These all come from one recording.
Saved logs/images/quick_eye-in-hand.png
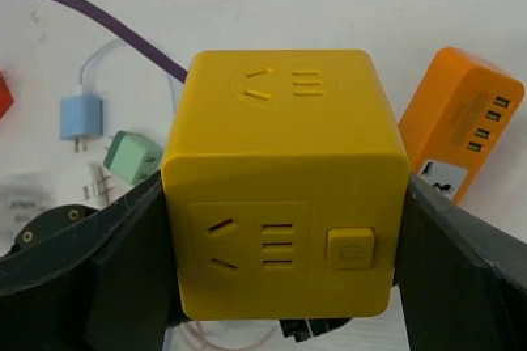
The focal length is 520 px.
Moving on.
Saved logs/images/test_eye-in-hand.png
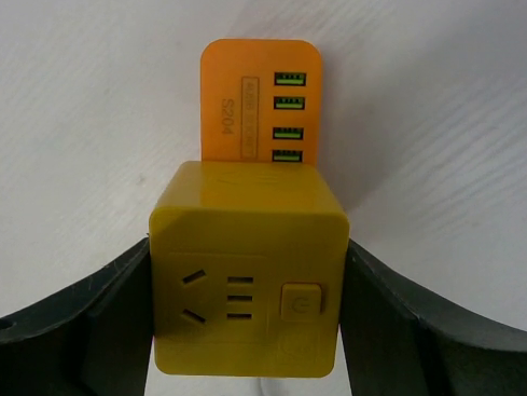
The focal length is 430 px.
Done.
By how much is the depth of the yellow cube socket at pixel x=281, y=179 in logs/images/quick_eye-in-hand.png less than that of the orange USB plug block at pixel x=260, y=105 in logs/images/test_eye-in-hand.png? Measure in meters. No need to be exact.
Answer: 0.05 m
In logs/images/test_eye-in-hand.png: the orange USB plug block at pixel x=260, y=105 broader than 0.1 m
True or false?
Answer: false
